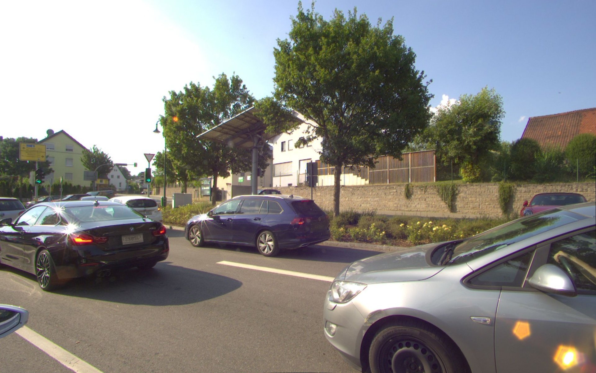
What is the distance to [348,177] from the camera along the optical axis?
102 ft

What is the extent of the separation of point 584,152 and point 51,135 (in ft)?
271

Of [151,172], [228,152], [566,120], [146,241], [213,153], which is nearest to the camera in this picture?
[146,241]

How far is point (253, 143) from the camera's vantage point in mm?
17313

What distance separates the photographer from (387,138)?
1012 centimetres

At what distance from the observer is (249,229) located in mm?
7670

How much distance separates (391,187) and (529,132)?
22.6 m

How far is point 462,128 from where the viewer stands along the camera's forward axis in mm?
20537

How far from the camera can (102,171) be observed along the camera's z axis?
54.5m

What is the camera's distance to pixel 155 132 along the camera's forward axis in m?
22.5

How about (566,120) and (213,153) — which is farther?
(566,120)

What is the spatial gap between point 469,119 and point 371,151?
15024 mm

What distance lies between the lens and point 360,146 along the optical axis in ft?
32.4

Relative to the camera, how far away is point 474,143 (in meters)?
18.5

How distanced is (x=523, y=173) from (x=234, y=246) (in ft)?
62.6

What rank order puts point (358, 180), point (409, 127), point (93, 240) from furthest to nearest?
point (358, 180)
point (409, 127)
point (93, 240)

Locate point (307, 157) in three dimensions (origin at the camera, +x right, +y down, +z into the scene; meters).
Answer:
(1.20, -4.29, 39.03)

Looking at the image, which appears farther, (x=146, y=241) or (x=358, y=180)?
(x=358, y=180)

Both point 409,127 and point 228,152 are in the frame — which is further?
point 228,152

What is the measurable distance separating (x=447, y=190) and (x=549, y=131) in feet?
72.5

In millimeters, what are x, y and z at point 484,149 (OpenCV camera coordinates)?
(12860, -2811, 21018)

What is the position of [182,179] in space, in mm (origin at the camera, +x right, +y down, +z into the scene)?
(-11443, -1221, 30121)

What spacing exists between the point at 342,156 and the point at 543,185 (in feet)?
45.7
